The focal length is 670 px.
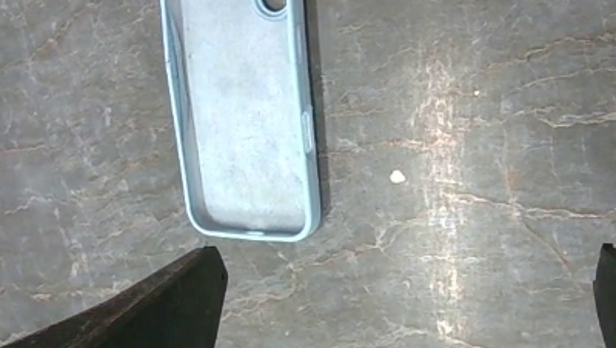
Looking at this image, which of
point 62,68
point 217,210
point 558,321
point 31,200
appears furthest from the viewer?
point 31,200

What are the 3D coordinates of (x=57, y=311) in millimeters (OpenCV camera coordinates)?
(-154, 87, 446)

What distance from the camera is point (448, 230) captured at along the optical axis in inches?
11.78

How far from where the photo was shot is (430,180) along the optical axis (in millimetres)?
299

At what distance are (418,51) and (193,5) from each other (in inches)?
4.73

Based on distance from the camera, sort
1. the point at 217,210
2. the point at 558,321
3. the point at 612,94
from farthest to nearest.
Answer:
the point at 217,210
the point at 558,321
the point at 612,94

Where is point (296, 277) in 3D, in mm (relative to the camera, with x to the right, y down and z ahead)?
(-4, 54, 348)

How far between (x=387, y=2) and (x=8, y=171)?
27.3 centimetres

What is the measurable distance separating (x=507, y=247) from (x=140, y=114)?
210 mm

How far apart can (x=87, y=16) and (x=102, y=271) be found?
0.486 ft

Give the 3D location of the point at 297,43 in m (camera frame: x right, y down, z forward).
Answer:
(-0.003, -0.060, 0.310)

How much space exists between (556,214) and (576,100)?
1.95 inches

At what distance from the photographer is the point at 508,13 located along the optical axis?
266 millimetres

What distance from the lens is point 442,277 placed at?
1.001 ft

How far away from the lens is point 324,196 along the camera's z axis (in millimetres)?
330

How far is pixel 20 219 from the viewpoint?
445 millimetres

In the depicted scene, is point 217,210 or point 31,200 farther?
point 31,200

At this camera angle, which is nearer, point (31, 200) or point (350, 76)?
point (350, 76)

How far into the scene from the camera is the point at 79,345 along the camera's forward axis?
0.10 m

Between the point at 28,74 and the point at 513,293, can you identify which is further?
the point at 28,74

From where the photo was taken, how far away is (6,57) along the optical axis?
421 mm

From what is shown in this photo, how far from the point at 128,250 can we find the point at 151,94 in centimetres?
9.4

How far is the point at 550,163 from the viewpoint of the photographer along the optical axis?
269 mm
